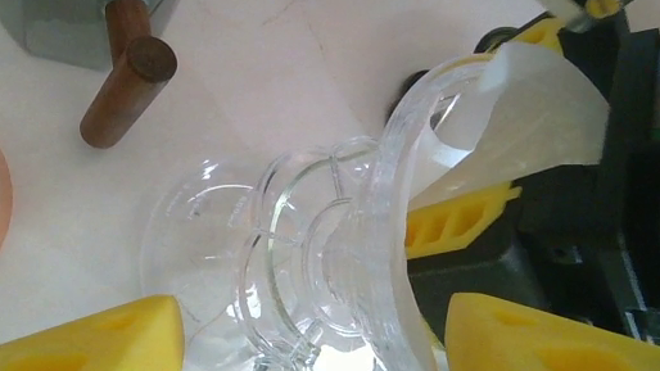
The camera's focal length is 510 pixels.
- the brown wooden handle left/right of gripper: Left
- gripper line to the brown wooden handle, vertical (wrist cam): Up 0.005 m
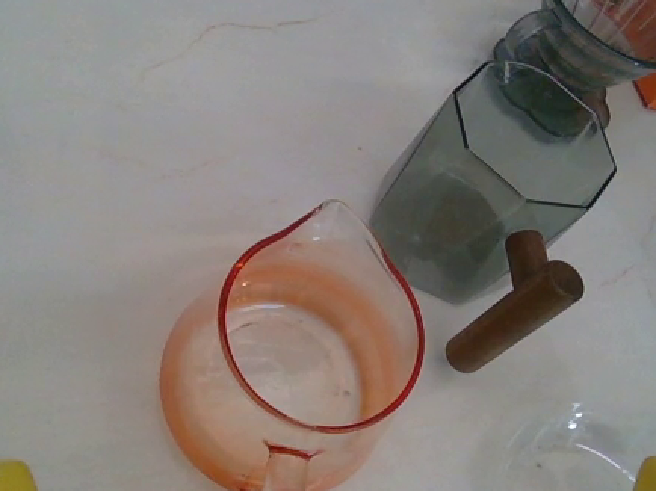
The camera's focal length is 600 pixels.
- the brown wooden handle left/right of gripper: Right
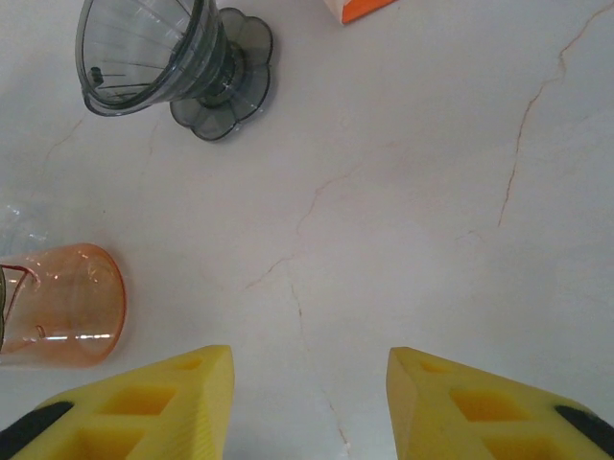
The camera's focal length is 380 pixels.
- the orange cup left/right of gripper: Left
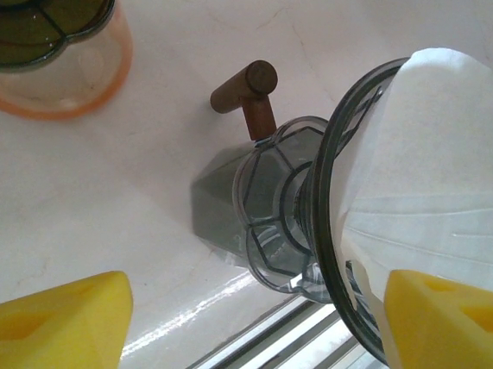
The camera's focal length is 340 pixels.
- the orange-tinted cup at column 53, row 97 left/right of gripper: Left
